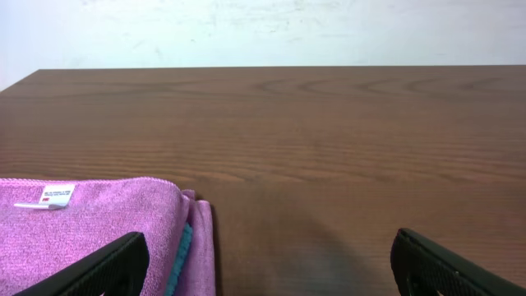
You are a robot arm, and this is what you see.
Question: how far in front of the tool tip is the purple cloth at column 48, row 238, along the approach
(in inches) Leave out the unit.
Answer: 2.4

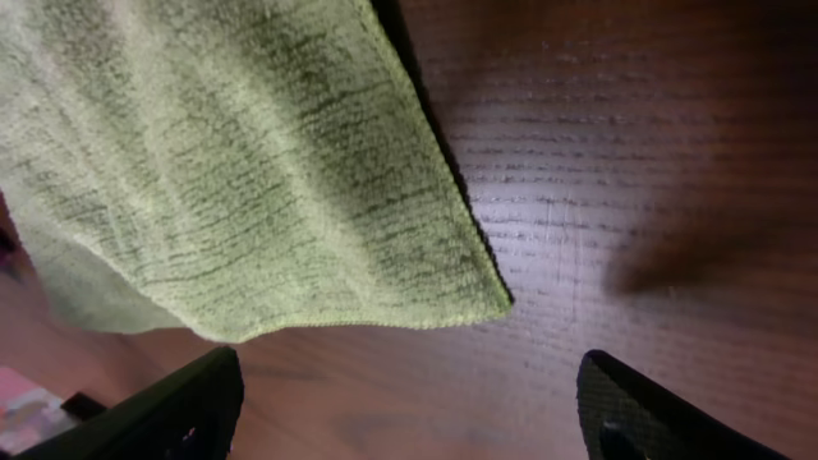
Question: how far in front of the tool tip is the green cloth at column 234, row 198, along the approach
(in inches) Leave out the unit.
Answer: 2.1

